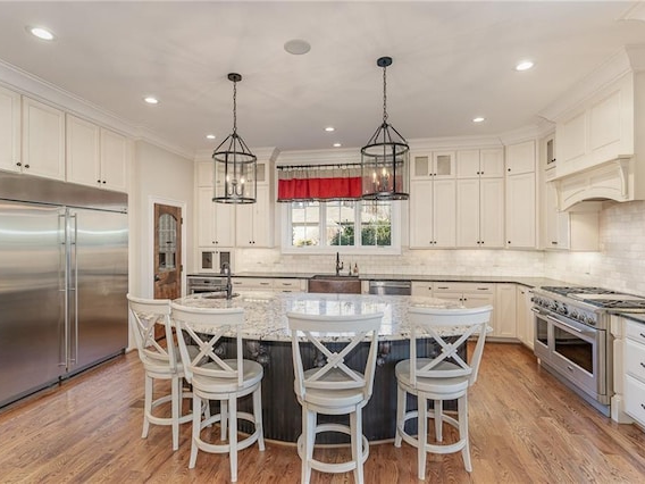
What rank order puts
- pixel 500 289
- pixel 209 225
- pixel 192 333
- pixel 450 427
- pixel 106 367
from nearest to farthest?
pixel 192 333 < pixel 450 427 < pixel 106 367 < pixel 500 289 < pixel 209 225

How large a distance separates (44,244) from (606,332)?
4.89 metres

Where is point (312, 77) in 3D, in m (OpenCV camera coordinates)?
(-0.09, -1.45, 3.35)

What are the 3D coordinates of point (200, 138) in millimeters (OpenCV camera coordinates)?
(-1709, -1451, 5250)

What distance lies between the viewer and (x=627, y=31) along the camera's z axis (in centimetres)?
273

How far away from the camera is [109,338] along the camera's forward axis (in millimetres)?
4266

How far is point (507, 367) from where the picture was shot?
4.28 metres

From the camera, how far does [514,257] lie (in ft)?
18.4

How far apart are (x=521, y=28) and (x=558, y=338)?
2.82 metres

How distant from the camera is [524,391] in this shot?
3629 millimetres

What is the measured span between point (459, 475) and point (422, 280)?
10.4 ft

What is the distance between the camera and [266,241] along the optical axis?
5983 mm

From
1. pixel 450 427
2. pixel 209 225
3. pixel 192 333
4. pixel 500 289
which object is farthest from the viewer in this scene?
pixel 209 225

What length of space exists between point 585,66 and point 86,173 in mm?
4855

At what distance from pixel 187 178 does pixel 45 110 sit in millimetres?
2506

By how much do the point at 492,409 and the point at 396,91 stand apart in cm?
298

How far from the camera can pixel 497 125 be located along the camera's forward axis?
4.87 metres

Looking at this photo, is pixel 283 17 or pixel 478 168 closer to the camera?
pixel 283 17

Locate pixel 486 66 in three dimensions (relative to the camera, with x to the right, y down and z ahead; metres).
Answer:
(1.36, -1.46, 3.20)

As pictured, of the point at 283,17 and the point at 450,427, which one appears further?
the point at 450,427

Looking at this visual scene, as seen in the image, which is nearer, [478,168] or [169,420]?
[169,420]

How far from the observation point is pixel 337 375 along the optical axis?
7.60 feet

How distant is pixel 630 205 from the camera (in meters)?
3.69
